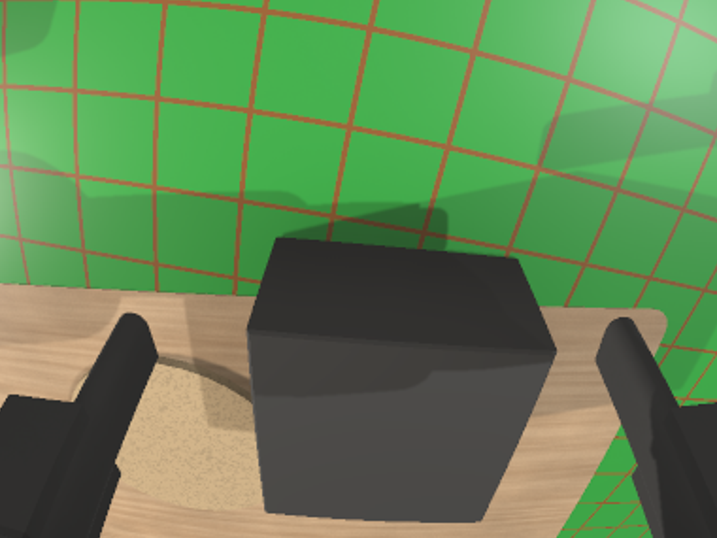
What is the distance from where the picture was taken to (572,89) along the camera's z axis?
4.86 inches

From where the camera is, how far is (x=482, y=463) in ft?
0.448

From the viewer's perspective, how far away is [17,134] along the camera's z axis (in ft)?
0.435

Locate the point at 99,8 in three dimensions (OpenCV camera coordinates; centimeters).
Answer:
(-7.0, -6.9, 11.4)

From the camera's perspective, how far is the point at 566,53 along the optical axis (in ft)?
0.388

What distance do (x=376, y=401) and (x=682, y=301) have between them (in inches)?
4.67

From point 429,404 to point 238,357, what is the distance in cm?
7.9

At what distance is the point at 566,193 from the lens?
14.0 centimetres

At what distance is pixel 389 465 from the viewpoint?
137mm

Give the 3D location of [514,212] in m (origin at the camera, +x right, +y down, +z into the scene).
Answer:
(0.045, -0.016, 0.144)

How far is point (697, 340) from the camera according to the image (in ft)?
0.553

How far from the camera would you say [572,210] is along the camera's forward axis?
14.2 centimetres

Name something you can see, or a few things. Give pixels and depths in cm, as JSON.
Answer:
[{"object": "coaster", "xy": [191, 440], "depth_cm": 19.6}, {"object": "box", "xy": [391, 380], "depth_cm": 11.9}]
